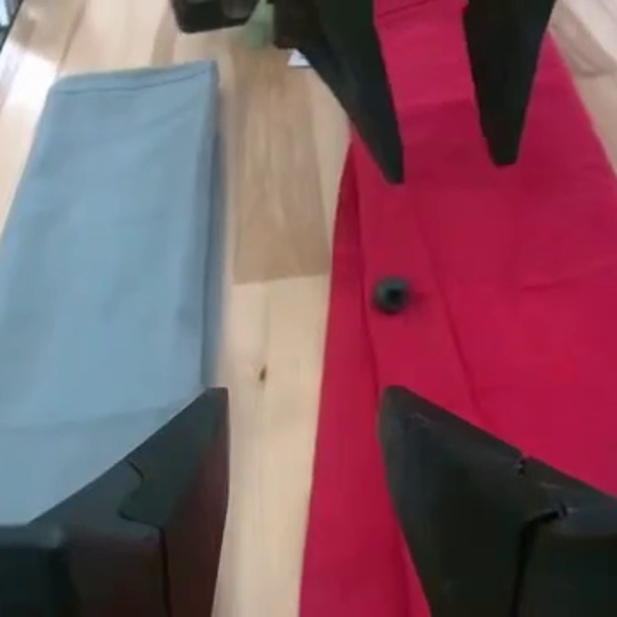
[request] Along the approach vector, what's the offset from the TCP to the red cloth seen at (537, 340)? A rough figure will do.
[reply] About 4 in.
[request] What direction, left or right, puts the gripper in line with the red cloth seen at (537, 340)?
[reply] Right.
